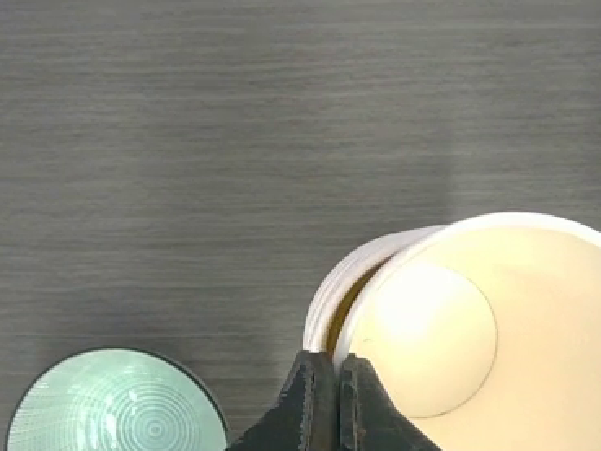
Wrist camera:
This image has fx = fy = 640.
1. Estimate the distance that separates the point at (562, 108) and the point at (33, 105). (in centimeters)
30.1
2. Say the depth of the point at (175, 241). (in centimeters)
37.2
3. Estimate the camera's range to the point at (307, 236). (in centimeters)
36.4
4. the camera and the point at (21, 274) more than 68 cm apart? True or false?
false
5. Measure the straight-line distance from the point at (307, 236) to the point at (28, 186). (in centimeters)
16.4
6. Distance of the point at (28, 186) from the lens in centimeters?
38.3
